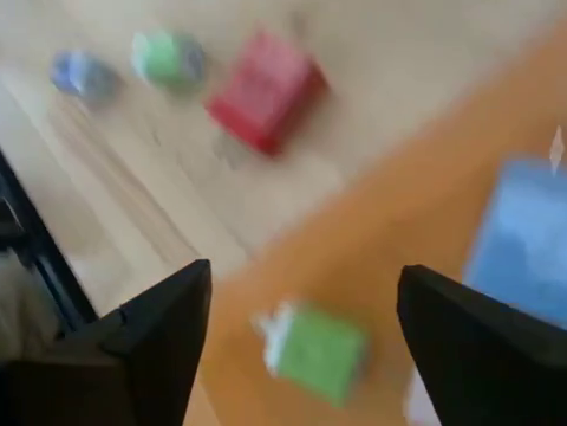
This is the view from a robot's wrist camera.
From the camera's perspective, is 'to the left of the blue block at pixel <558, 232>' a wrong description of where the red block at pixel <277, 82> is?
1: yes
2: no

2

To place a cup beside the blue block at pixel <558, 232> on the side away from the red block at pixel <277, 82>, should it go right or left of the blue block at pixel <558, 232> in the image?
1: right
2: left

1

If the photo were flipped upside down, which of the blue block at pixel <558, 232> or the red block at pixel <277, 82> would end up nearer the top edge?
1: the red block
2: the blue block

2

